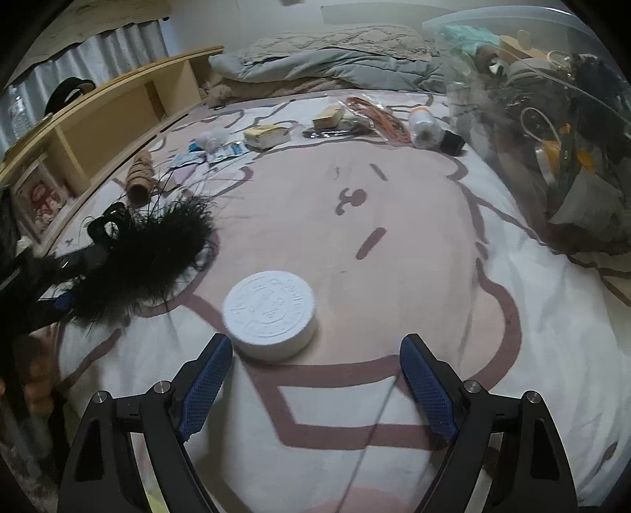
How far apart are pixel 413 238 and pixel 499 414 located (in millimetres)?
126

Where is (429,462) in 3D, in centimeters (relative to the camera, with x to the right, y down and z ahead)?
(4.7, 8.1, 7.1)

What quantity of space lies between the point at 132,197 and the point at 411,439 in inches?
16.85

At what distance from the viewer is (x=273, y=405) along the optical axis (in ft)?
0.331

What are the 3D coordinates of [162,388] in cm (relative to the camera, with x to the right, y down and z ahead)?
(-5.5, 4.1, 6.6)

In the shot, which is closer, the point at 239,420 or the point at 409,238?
the point at 239,420

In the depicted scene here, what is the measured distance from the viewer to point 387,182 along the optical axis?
20.9cm

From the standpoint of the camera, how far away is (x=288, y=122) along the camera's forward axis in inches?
15.83

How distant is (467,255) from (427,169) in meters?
0.124

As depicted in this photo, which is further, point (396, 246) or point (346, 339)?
point (396, 246)

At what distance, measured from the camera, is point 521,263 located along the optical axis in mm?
127

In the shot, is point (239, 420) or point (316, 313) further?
point (316, 313)

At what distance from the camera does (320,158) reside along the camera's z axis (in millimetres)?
268

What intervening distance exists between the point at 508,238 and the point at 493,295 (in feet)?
0.214

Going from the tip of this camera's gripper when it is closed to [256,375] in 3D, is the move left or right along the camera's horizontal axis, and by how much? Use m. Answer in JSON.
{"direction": "left", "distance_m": 0.032}

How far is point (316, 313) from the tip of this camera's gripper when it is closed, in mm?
14

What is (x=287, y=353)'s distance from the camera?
0.371ft

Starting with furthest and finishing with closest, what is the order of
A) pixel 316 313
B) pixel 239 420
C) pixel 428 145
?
pixel 428 145 > pixel 316 313 > pixel 239 420

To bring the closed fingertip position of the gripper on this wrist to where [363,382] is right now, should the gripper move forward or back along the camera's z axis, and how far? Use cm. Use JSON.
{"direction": "back", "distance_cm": 2.6}

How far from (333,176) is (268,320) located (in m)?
0.171

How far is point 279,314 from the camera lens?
0.117 meters

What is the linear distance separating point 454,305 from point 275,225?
144 millimetres

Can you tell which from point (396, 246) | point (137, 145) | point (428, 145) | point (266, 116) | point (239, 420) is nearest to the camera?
point (239, 420)

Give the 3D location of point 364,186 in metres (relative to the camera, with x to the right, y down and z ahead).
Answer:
(0.042, -0.078, 0.210)

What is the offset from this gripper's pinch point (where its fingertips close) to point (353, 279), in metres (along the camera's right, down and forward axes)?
(0.020, -0.032, 0.016)

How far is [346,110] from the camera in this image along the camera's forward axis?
36.2cm

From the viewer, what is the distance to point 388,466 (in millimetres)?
75
